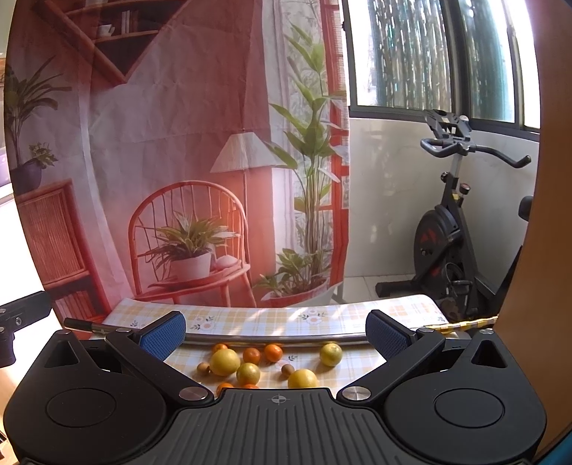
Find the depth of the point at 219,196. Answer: About 86.4 centimeters
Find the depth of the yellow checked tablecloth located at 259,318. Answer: About 67.1 centimeters
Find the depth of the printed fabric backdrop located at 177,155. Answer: About 75.0 centimeters
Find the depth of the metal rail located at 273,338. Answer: About 55.9 centimeters
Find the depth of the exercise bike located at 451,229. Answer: About 110.0 centimeters
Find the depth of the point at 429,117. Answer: About 110.6 centimeters
